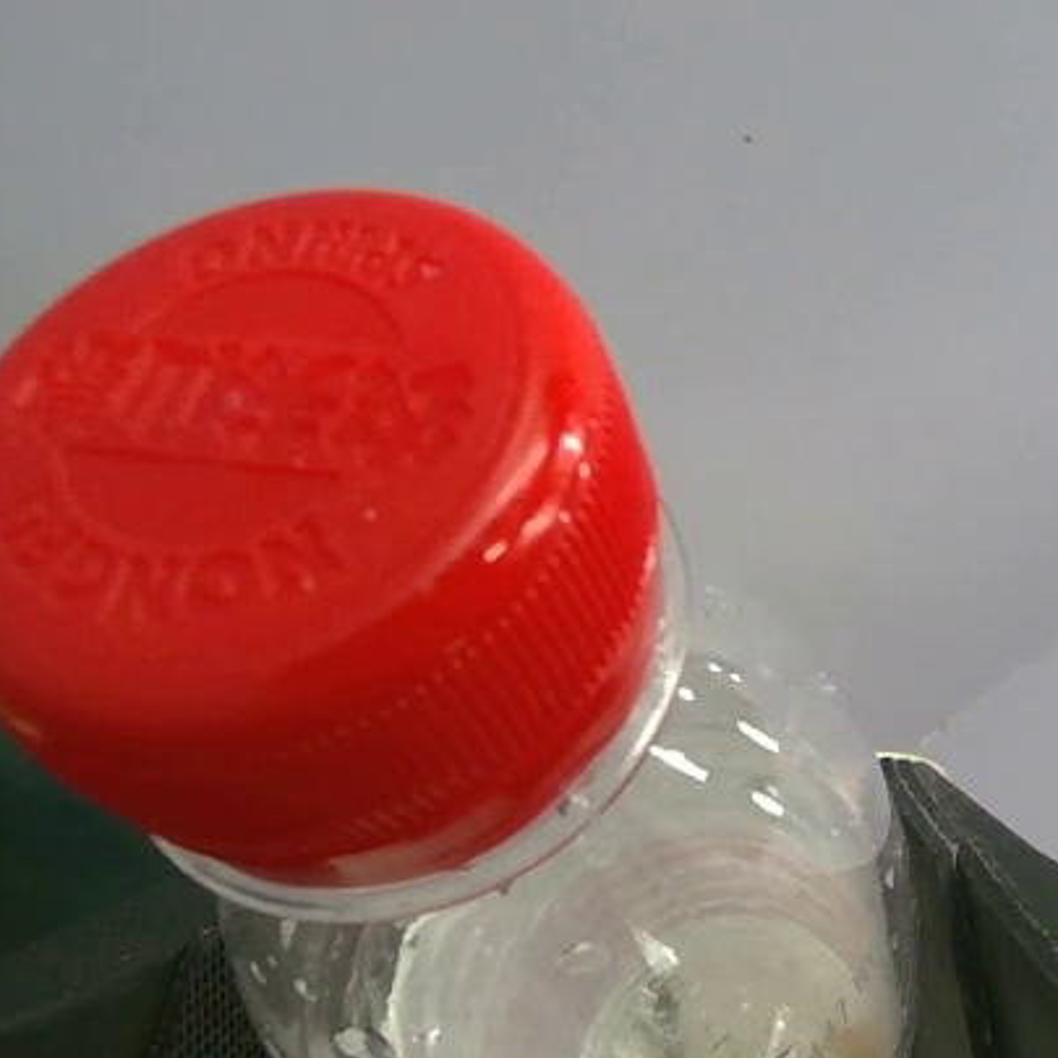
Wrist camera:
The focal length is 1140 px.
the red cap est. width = 0.041 m.
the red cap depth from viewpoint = 0.064 m.
